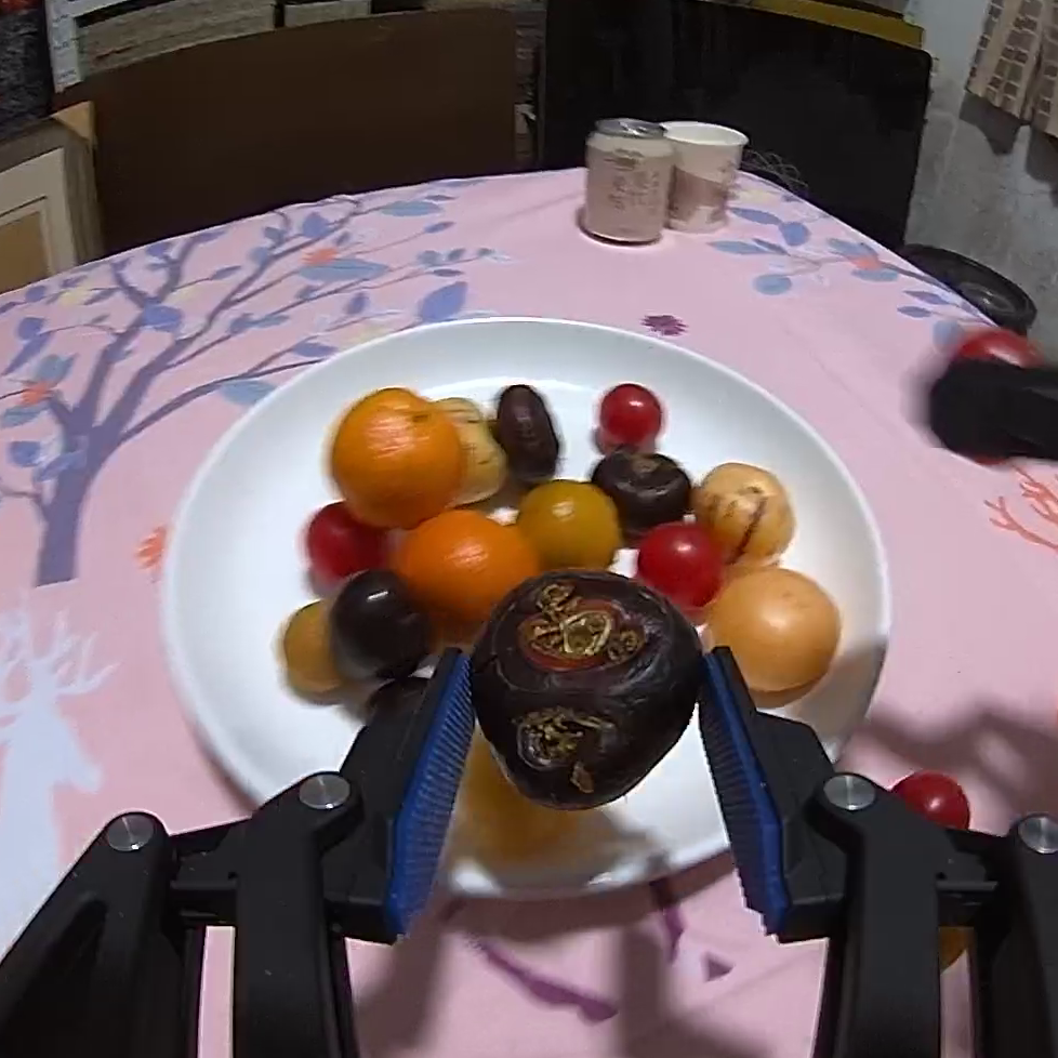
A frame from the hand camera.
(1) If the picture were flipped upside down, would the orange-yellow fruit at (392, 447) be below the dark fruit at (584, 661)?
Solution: Yes.
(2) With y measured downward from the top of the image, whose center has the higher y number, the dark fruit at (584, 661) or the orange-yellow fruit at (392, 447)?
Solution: The dark fruit.
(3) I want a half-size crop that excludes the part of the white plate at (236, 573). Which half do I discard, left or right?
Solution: Left.
